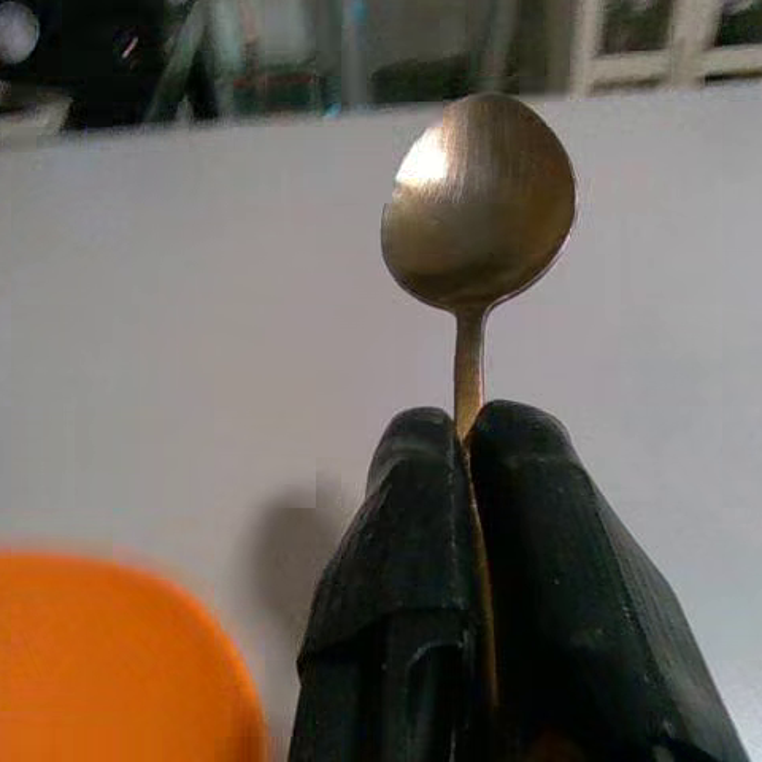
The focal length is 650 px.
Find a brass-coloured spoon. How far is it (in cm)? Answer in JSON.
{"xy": [477, 207], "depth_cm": 12.8}
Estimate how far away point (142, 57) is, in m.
0.827
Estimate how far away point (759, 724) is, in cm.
13.3
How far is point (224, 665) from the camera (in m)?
0.138
